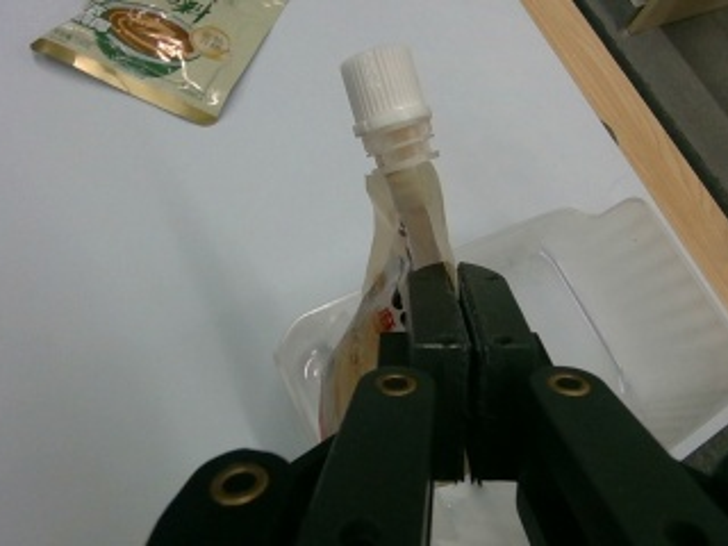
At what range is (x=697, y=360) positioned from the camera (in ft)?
0.933

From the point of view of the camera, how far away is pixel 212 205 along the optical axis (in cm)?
33.4

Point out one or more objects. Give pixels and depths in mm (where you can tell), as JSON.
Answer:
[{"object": "pouch", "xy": [410, 233]}, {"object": "tub", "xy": [656, 308], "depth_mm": 302}, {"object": "white cap", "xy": [383, 89], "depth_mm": 99}]

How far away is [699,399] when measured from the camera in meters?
0.278

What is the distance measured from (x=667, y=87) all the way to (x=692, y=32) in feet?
0.947

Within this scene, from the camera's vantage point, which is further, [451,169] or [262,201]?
[451,169]

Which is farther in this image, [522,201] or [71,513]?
[522,201]

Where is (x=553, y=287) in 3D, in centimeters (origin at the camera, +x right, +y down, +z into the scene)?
(14.0, 1.1, 35.3)

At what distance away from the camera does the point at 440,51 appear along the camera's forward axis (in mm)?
419

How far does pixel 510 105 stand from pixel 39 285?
1.185ft

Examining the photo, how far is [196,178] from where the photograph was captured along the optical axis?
0.339m

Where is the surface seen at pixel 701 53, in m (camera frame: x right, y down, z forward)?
(1.038, -0.677, 1.422)

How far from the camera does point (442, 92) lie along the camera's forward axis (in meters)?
0.402

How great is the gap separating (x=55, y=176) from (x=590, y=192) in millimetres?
383

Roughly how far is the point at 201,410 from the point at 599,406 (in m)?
0.263

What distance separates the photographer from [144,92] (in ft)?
1.152

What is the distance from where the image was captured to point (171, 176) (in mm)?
337
